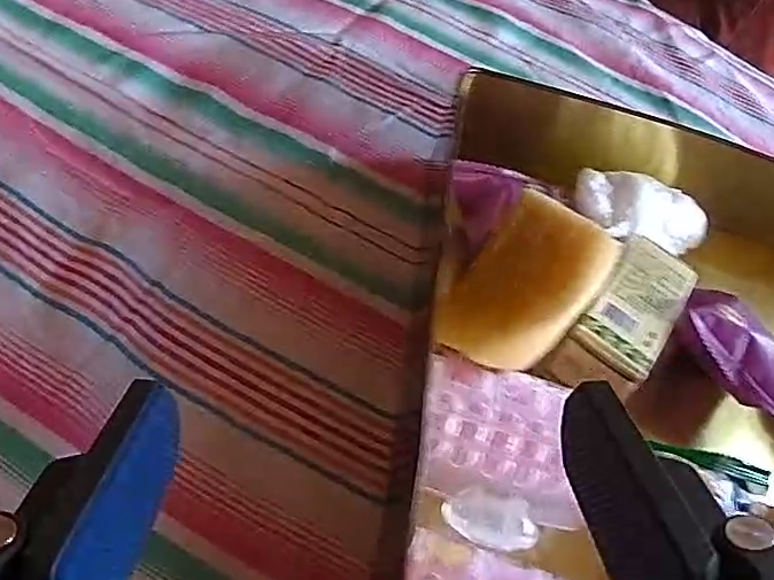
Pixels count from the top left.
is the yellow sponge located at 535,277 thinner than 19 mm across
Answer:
no
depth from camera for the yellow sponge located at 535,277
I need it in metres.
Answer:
0.204 m
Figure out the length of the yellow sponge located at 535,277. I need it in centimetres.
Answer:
5.5 cm
